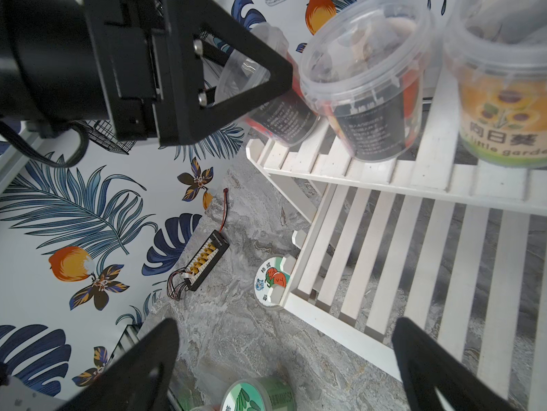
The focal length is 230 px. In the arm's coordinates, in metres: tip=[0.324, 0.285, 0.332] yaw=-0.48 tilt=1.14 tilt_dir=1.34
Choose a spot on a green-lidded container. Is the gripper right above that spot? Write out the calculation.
Green-lidded container: at (261, 394)
Where the gripper would land: (375, 356)
Gap right in the image ≈ -0.174 m
Gap up in the image ≈ -0.036 m
Image right, in the arm's axes = (cos(yaw), sin(yaw)) = (cos(-0.48), sin(-0.48)) = (0.887, -0.462)
Image up, in the arm's axes = (-sin(yaw), cos(yaw)) = (0.462, 0.887)
Move = gap right · image right + gap up · image up = -0.174 · (0.887, -0.462) + (-0.036) · (0.462, 0.887) = (-0.171, 0.048) m
Target = tip + move = (0.324, 0.285) + (-0.171, 0.048) = (0.153, 0.333) m
Length of the move = √((-0.171)² + 0.048²) = 0.178 m
Lined up (within 0.02 m)? 0.178 ≥ 0.02, so no
